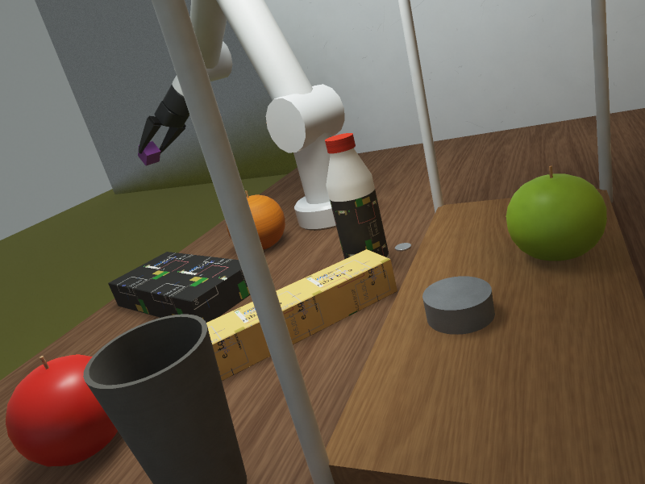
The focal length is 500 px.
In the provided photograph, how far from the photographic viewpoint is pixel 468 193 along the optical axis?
72.1cm

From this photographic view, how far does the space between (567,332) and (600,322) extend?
25 mm

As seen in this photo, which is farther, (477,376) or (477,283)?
(477,283)

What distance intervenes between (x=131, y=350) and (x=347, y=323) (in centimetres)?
21.7

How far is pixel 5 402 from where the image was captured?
0.490 m

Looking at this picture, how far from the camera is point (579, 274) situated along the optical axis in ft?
1.365

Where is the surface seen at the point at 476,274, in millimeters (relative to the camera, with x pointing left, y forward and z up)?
(-142, 459, -30)

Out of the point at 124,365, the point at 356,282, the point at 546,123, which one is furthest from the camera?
the point at 546,123

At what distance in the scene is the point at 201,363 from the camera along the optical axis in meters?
0.269

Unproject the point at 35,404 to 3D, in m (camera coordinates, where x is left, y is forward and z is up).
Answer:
(0.199, 0.343, -0.112)

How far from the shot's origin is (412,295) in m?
0.452

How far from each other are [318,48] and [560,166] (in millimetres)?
597

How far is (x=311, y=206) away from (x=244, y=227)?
498mm

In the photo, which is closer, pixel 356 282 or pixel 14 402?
pixel 14 402

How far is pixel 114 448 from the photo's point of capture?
0.383m

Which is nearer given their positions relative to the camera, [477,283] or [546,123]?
[477,283]

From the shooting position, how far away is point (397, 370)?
358 millimetres

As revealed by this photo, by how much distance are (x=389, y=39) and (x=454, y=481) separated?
942mm

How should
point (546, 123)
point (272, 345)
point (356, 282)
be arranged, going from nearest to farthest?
point (272, 345) < point (356, 282) < point (546, 123)

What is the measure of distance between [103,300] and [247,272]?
8.463 feet

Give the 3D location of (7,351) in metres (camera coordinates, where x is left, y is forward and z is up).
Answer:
(1.438, 2.265, -0.499)

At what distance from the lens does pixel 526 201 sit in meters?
0.424

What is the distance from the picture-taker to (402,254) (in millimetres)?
581
